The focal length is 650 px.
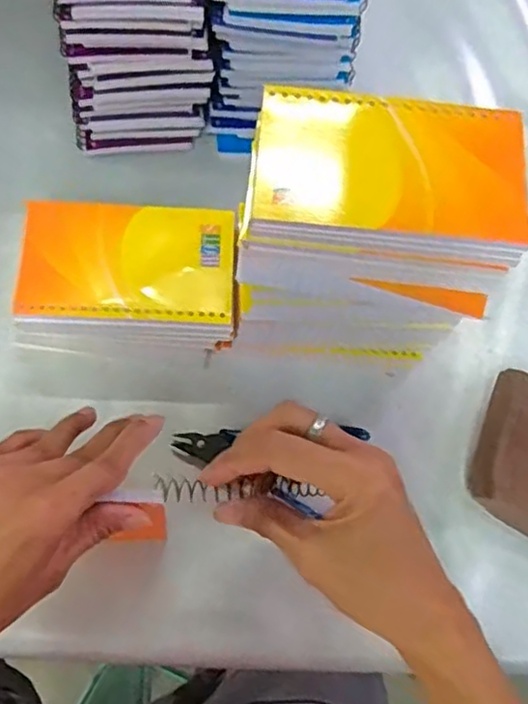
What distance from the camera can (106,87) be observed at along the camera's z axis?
1.496 feet

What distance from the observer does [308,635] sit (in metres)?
0.364

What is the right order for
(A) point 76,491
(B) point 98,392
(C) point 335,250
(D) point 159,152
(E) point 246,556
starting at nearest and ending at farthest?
(A) point 76,491 < (C) point 335,250 < (E) point 246,556 < (B) point 98,392 < (D) point 159,152

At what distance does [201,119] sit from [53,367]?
21.3cm

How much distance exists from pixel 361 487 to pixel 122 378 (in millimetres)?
201

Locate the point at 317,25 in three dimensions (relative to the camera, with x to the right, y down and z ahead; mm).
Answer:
(32, -206, 439)

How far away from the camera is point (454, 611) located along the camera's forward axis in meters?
0.289

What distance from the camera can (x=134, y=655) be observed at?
348mm

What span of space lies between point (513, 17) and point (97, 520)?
0.534 metres

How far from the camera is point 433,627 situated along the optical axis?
288 mm

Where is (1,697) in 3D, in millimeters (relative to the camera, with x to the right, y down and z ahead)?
(-228, 301, 528)

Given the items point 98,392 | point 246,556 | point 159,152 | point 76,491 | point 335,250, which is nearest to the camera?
point 76,491

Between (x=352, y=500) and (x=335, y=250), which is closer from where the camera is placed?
(x=352, y=500)

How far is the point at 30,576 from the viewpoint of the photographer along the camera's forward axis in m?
0.269

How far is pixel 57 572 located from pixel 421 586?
16.5 cm

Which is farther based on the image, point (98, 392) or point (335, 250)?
point (98, 392)

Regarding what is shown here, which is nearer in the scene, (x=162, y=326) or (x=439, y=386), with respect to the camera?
(x=162, y=326)

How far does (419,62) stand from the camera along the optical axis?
1.814 ft

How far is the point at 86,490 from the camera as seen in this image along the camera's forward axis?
0.286 m

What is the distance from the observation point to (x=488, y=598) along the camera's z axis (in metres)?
0.378

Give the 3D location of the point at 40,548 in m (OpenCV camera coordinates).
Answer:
(-0.095, 0.083, 0.263)

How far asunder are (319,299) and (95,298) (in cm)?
13.5

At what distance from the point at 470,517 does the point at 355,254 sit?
187 millimetres
